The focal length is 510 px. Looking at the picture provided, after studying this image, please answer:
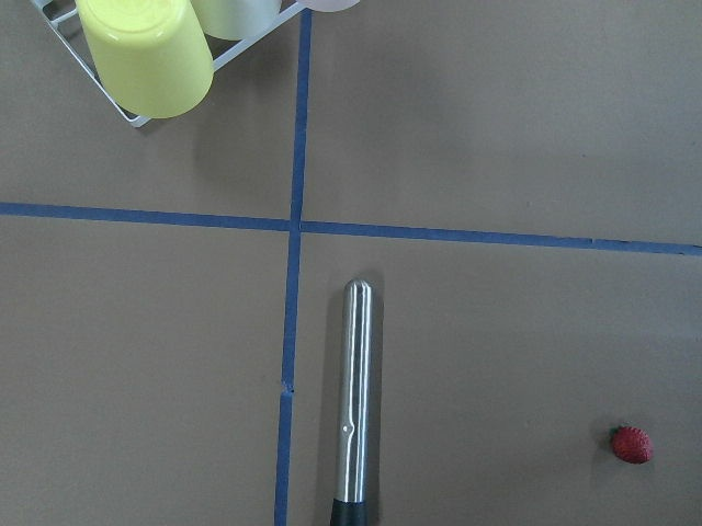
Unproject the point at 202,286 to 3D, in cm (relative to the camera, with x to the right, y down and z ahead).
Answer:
(-12.2, 1.7, 41.6)

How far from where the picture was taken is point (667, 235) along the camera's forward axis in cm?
46.7

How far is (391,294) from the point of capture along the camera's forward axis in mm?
433

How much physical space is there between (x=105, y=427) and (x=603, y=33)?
1.828 feet

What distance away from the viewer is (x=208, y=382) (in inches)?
16.13

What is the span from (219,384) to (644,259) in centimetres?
38.9

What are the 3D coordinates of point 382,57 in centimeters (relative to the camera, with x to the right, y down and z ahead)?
(2.7, -18.5, 45.1)

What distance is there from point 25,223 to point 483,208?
1.240 ft

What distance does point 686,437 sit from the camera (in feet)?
1.482

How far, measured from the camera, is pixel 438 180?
1.467 feet

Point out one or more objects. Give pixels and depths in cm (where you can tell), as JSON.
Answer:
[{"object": "steel muddler", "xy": [354, 406], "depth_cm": 40.7}, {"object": "cup rack", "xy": [256, 39]}]

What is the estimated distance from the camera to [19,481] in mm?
387

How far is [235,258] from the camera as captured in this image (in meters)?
0.421

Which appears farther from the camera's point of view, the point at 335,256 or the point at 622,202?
the point at 622,202

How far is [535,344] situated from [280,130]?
0.287m

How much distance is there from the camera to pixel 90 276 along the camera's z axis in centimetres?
40.7

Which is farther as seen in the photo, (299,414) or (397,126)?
(397,126)
